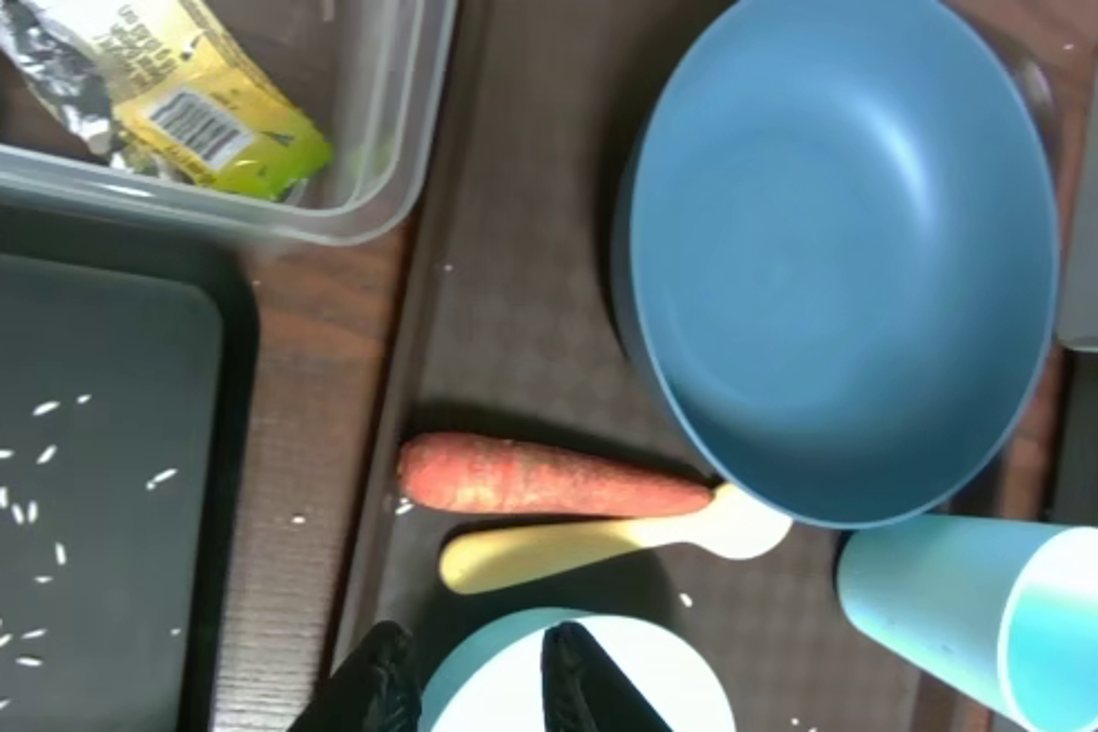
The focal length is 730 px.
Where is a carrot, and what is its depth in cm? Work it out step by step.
Pixel: (463, 472)
Edges: (553, 512), (555, 450)
Apparent span = √((555 - 553)² + (512 - 450)²) = 62 px
Physical span ≈ 2.2 cm
Distance = focal length × physical span / apparent span = 730 × 2.2 / 62 = 25.9 cm
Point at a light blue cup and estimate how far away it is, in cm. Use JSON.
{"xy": [1005, 601], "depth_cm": 24.3}
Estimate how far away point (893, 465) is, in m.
0.296
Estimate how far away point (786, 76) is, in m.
0.288
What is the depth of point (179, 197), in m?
0.147
